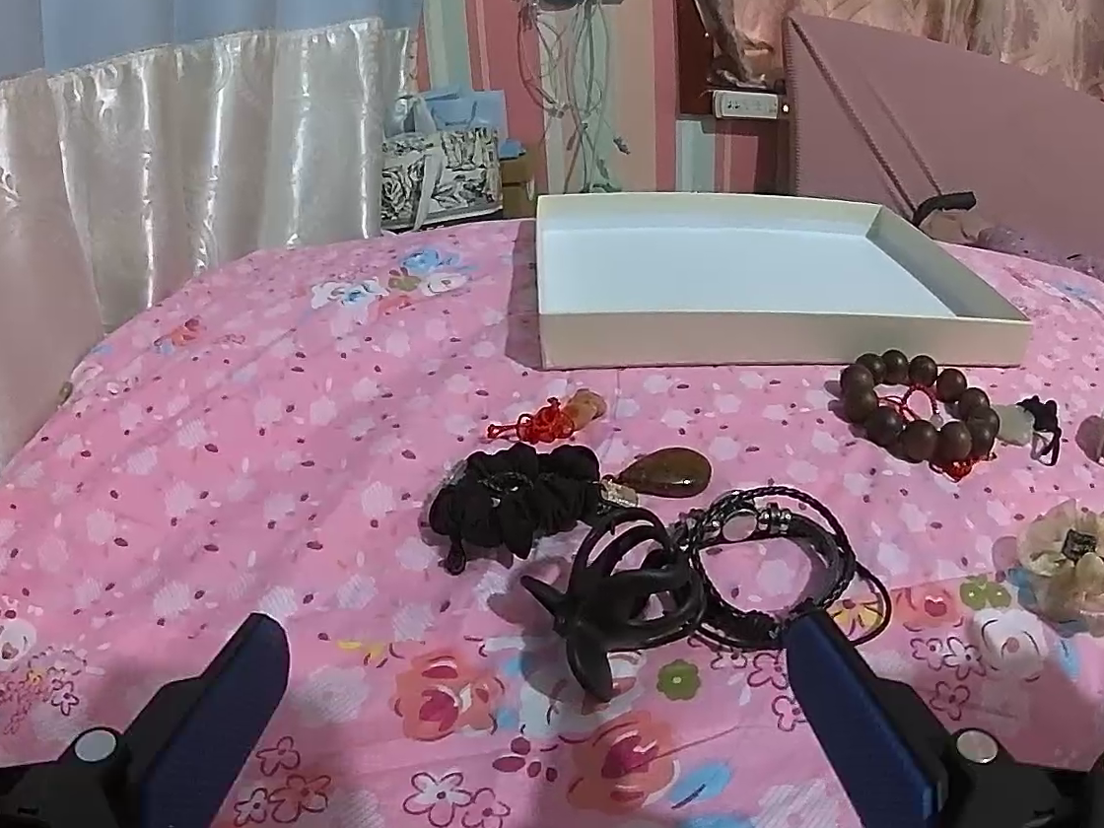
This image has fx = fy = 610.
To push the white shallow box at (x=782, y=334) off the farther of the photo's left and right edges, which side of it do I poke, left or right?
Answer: right
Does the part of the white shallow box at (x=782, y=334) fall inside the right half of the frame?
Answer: yes
